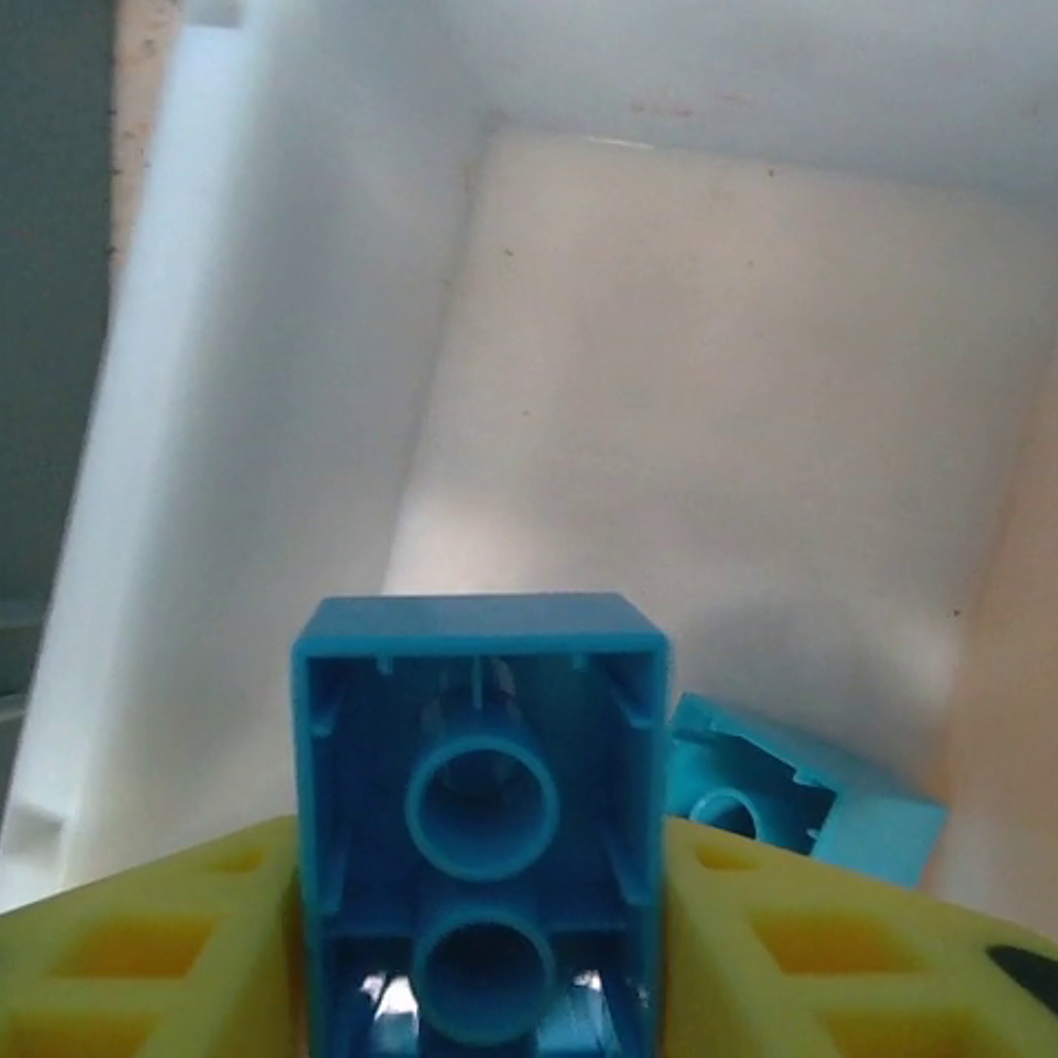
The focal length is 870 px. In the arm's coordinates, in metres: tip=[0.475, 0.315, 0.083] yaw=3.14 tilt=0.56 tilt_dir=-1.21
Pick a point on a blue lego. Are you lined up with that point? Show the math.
Blue lego: at (477, 732)
Spot straight below the gripper: (476, 858)
Gap right in the image ≈ 0.006 m
Gap up in the image ≈ 0.017 m
Image right, in the arm's axes = (cos(yaw), sin(yaw)) = (cos(3.14), sin(3.14)) = (-1.000, 0.002)
Image up, in the arm's axes = (-sin(yaw), cos(yaw)) = (-0.002, -1.000)
Move = gap right × image right + gap up × image up = 0.006 × (-1.000, 0.002) + 0.017 × (-0.002, -1.000) = (-0.006, -0.017) m
Goal = tip + move = (0.475, 0.315) + (-0.006, -0.017) = (0.469, 0.298) m
Length of the move = √((-0.006)² + (-0.017)²) = 0.018 m
Lined up (within 0.02 m)? 0.018 < 0.02, so yes
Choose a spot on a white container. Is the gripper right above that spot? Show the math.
White container: at (673, 303)
Spot straight below the gripper: (476, 858)
Gap right in the image ≈ 0.023 m
Gap up in the image ≈ 0.079 m
Image right, in the arm's axes = (cos(yaw), sin(yaw)) = (cos(3.14), sin(3.14)) = (-1.000, 0.002)
Image up, in the arm's axes = (-sin(yaw), cos(yaw)) = (-0.002, -1.000)
Move = gap right × image right + gap up × image up = 0.023 × (-1.000, 0.002) + 0.079 × (-0.002, -1.000) = (-0.023, -0.079) m
Goal = tip + move = (0.475, 0.315) + (-0.023, -0.079) = (0.452, 0.236) m
Length of the move = √((-0.023)² + (-0.079)²) = 0.082 m
Lined up (within 0.02 m)? 0.082 ≥ 0.02, so no
